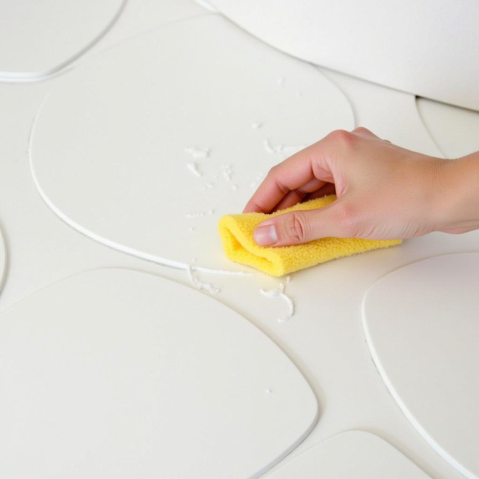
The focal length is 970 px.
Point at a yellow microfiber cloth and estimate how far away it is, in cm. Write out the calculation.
Position in the image: (286, 255)
Opposite edges: (222, 240), (399, 243)
Size in the image = sqrt((399 - 222)^2 + (243 - 240)^2) = 177 px
Physical size ≈ 11.5 cm
Distance from the camera = focal length * physical size / size in the image = 970 * 11.5 / 177 = 63.0 cm
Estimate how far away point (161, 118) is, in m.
0.74
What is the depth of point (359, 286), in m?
0.63
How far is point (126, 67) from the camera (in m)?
0.79
